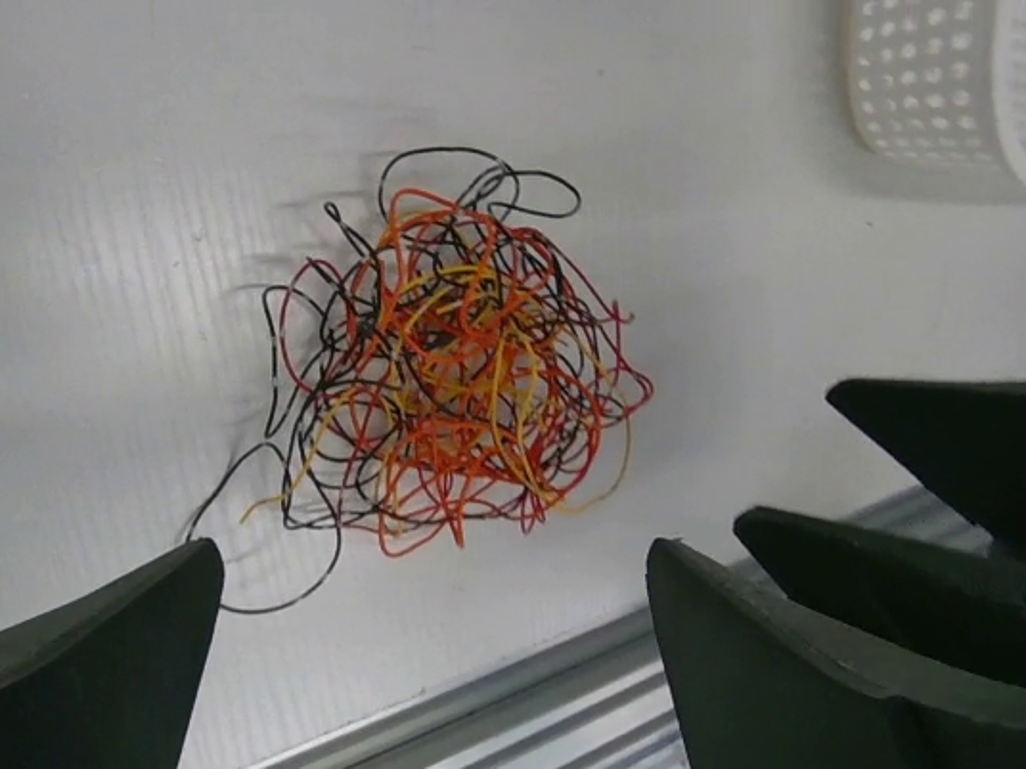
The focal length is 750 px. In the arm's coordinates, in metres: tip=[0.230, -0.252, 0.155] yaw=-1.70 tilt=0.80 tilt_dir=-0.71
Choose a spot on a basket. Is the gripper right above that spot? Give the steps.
Basket: at (946, 75)
Going straight down, the gripper lands at: (237, 432)
Offset right in the image: about 0.311 m
Offset up in the image: about 0.143 m
Image right, in the arm's axes = (cos(yaw), sin(yaw)) = (cos(-1.70), sin(-1.70)) = (-0.129, -0.992)
Image up, in the arm's axes = (-sin(yaw), cos(yaw)) = (0.992, -0.129)
Move = offset right * image right + offset up * image up = 0.311 * (-0.129, -0.992) + 0.143 * (0.992, -0.129) = (0.102, -0.327) m
Target = tip + move = (0.230, -0.252) + (0.102, -0.327) = (0.332, -0.579) m
Distance to move = sqrt(0.102^2 + (-0.327)^2) = 0.343 m
Lined up (within 0.02 m)? 0.343 >= 0.02, so no
